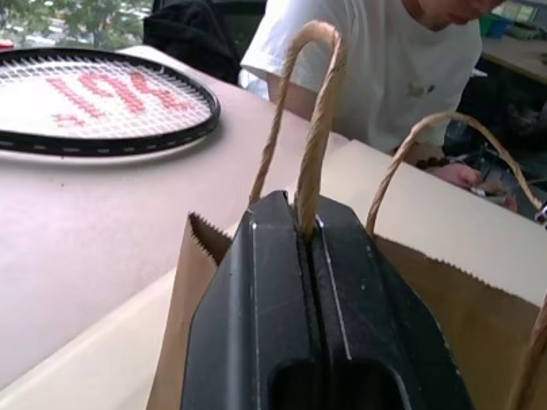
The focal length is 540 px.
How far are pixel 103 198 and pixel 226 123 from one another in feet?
0.769

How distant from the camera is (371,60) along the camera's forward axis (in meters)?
0.818

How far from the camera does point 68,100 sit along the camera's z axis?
53.5 centimetres

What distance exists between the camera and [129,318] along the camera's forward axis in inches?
13.49

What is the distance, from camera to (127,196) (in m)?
0.454

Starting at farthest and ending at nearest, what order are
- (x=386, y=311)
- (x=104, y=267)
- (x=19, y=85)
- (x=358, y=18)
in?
(x=358, y=18) → (x=19, y=85) → (x=104, y=267) → (x=386, y=311)

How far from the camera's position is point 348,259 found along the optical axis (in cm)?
7.4

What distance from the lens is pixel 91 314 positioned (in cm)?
33.6

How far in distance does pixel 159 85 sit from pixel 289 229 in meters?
0.606

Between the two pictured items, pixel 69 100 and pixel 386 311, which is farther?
pixel 69 100

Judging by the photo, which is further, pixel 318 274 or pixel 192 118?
pixel 192 118

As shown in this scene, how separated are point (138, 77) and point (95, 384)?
17.37 inches

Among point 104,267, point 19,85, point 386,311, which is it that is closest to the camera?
point 386,311

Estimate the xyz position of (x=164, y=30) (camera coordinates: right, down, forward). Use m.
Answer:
(-0.175, -0.281, 0.842)

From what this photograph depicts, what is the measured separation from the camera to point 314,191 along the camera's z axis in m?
0.084

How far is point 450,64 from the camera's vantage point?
0.870m

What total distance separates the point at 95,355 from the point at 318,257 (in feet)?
0.900

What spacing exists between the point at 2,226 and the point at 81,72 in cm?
28.4

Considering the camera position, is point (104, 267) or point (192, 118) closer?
point (104, 267)

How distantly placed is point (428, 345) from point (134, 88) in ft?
1.962

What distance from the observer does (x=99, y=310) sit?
340mm

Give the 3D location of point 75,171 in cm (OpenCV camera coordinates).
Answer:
(-17.3, -3.0, 45.9)

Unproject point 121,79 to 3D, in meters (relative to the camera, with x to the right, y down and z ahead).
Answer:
(-0.181, -0.150, 0.625)
